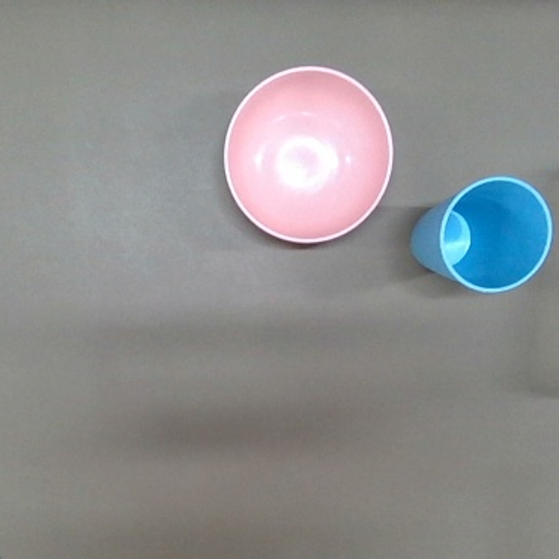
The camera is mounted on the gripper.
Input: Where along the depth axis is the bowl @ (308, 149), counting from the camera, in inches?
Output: 19.5 inches or so.
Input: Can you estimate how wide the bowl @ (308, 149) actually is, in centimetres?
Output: Approximately 13.4 centimetres.
